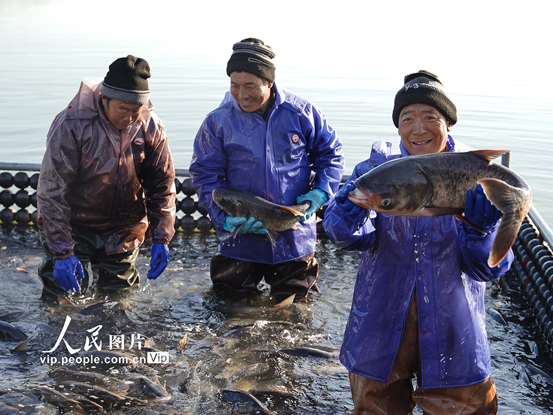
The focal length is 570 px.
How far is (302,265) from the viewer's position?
531 cm

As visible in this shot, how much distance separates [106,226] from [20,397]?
188 centimetres

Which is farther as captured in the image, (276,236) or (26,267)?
(26,267)

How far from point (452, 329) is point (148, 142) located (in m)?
3.36

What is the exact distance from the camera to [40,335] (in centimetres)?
482

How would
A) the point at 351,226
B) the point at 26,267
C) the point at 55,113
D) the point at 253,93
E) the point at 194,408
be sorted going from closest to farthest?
the point at 351,226 < the point at 194,408 < the point at 253,93 < the point at 26,267 < the point at 55,113

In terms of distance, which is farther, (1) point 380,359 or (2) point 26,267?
(2) point 26,267

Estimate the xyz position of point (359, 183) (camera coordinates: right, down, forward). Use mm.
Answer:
(363, -103, 2492)

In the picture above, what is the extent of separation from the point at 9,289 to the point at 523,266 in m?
5.39

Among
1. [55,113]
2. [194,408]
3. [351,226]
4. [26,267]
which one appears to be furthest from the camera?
[55,113]

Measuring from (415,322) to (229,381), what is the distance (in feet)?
6.19

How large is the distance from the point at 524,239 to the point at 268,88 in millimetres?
3348

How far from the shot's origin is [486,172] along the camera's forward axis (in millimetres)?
2621

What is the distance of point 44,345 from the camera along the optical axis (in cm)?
471

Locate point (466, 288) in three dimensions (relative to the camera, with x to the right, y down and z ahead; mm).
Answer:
(968, 412, 2902)

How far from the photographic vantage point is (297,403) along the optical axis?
160 inches

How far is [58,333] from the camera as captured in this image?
4863 mm

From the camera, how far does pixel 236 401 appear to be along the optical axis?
395 cm

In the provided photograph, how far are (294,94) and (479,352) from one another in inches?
118

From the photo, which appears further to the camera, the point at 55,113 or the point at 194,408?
the point at 55,113

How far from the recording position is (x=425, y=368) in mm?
2850

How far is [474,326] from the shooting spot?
9.52 ft

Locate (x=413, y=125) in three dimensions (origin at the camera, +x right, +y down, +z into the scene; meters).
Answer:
(0.70, -0.42, 2.89)
